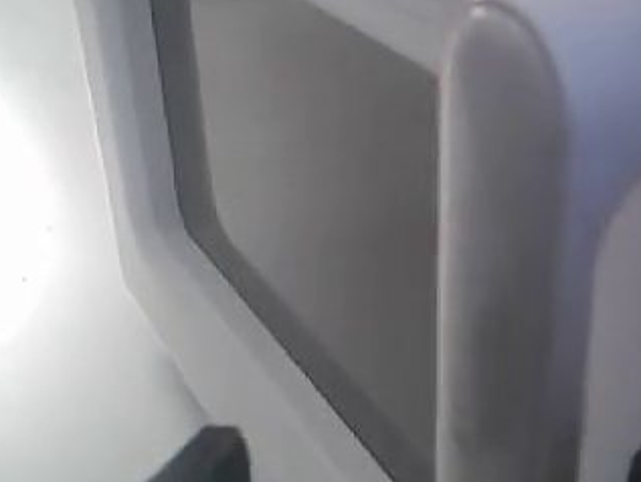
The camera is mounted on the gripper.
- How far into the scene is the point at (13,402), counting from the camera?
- 43.2 cm
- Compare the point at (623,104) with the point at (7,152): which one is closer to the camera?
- the point at (623,104)
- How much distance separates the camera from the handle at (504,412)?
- 10.8 cm
